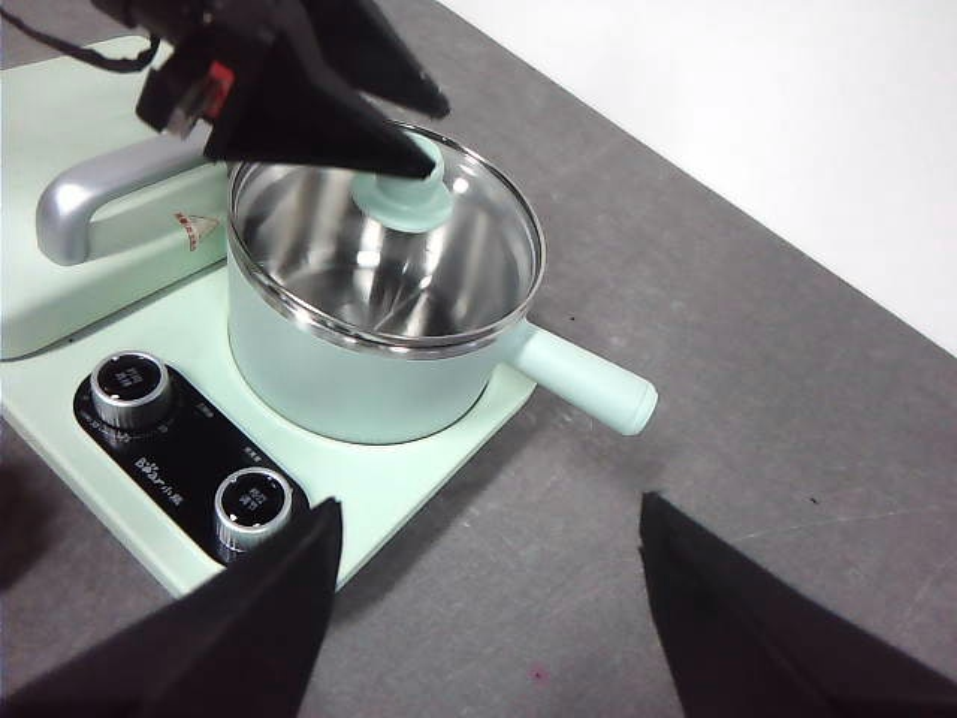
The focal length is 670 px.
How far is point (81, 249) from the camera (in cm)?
32.8
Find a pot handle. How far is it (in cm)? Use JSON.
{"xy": [586, 380], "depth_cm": 35.2}
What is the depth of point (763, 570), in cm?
9.3
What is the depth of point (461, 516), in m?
0.412
